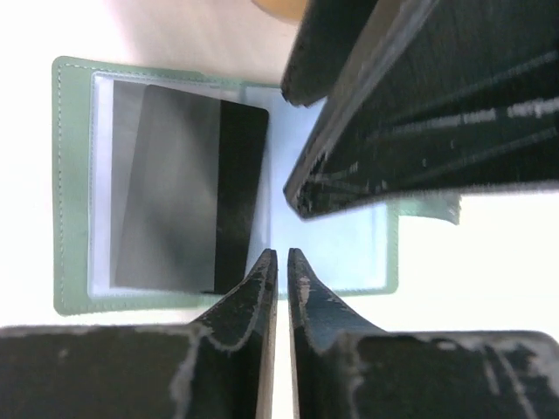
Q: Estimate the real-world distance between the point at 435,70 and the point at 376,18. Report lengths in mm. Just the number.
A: 16
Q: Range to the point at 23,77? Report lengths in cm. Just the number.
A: 15.6
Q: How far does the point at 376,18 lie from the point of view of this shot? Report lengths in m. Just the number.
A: 0.074
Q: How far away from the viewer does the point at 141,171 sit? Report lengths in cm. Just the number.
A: 16.4
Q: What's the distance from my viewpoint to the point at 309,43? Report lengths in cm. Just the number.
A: 13.0
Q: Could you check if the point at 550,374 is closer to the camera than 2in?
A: Yes
